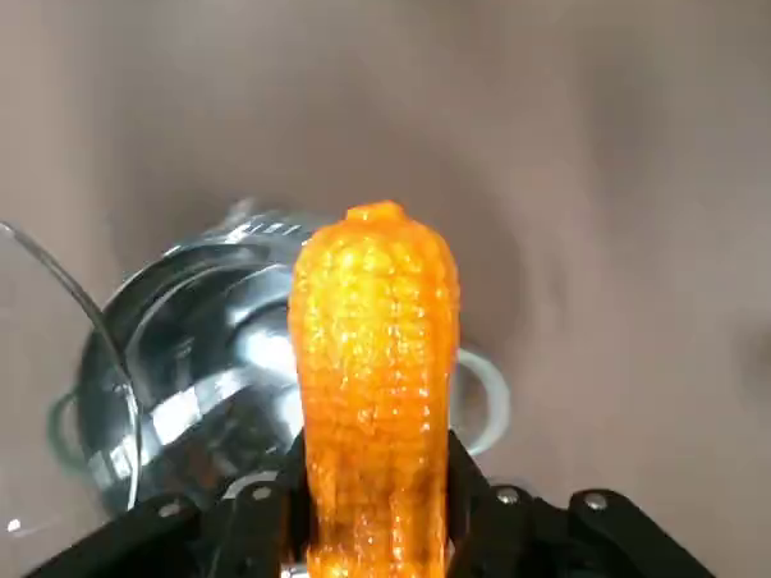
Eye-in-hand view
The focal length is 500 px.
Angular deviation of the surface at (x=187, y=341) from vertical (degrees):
78°
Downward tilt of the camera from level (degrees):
78°
